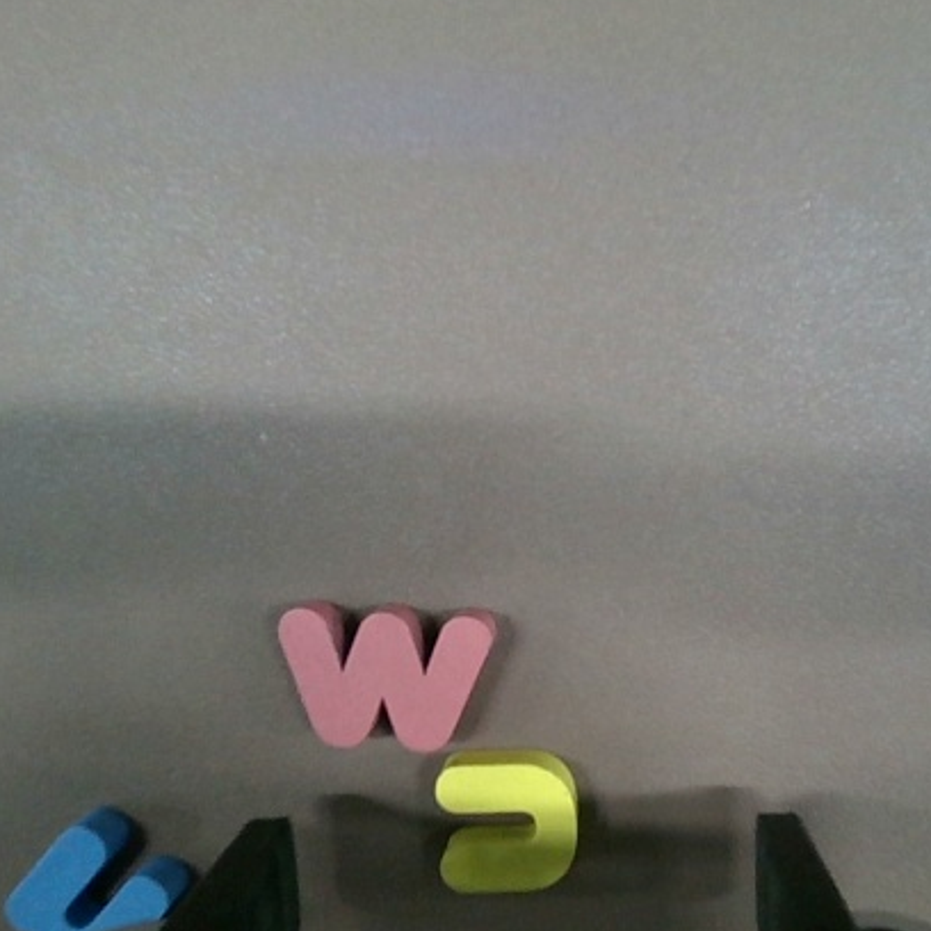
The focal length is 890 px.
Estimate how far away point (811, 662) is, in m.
0.16
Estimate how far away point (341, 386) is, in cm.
15.2
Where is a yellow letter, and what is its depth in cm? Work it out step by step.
Location: (480, 783)
Endpoints: (506, 751), (506, 891)
Size in pixels = 891 - 751 = 140 px
Real size ~ 2.4 cm
Depth = focal length * real size / size in pixels = 890 * 2.4 / 140 = 15.3 cm
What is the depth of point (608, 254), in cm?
14.8
